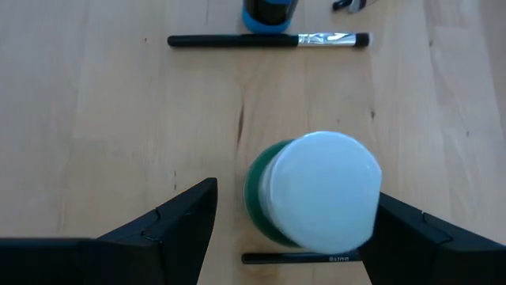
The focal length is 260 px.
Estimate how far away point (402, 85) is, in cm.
17.7
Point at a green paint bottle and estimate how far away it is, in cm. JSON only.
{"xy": [317, 194], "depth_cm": 5.6}
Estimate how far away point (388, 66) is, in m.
0.179
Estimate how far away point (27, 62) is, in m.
0.151
